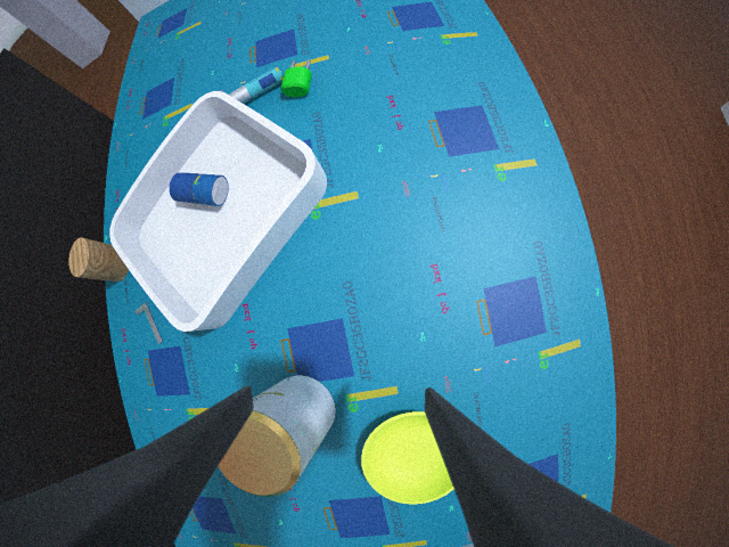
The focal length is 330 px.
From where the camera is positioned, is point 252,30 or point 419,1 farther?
point 252,30

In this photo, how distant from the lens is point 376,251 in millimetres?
307

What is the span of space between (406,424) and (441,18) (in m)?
0.477

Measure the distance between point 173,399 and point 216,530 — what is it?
18.4cm

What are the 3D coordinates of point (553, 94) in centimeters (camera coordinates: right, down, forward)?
(69.2, -65.9, 93.8)

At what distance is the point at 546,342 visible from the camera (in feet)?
0.916

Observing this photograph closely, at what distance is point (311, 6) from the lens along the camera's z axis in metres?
0.351

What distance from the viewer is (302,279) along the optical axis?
12.28 inches

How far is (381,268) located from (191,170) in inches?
9.90

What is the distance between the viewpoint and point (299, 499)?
29.0 centimetres

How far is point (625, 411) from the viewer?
803 mm

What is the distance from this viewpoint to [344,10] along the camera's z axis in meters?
0.343

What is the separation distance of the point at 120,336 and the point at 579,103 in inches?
57.15

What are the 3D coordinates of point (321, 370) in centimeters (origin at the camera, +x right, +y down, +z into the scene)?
(-4.1, 9.3, 30.1)

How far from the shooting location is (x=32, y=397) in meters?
0.352

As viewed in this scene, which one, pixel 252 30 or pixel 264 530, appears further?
pixel 252 30

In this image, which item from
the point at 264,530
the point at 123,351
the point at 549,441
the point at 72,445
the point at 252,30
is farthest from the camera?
the point at 72,445

